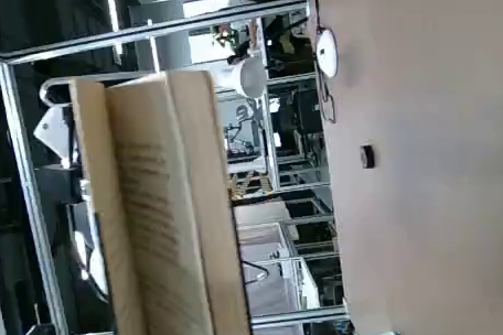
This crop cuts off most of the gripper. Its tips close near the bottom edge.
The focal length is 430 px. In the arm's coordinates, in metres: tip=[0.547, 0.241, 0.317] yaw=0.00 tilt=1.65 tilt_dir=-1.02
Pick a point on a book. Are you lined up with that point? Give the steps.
Book: pixel (167, 261)
Spot straight below the gripper: right of the picture
Error right in the picture ≈ 0.003 m
Error up in the picture ≈ -0.033 m
Picture right, in the arm's axes = (cos(yaw), sin(yaw)) = (cos(0.00), sin(0.00)) = (1.000, 0.000)
Picture up, in the arm's axes = (-sin(yaw), cos(yaw)) = (0.000, 1.000)
Move = error right · picture right + error up · picture up = 0.003 · (1.000, 0.000) + (-0.033) · (0.000, 1.000) = (0.003, -0.033) m
New position = tip + move = (0.547, 0.241) + (0.003, -0.033) = (0.550, 0.208) m
Distance to move = √(0.003² + (-0.033)²) = 0.033 m
Lined up (within 0.02 m)? 0.033 ≥ 0.02, so no
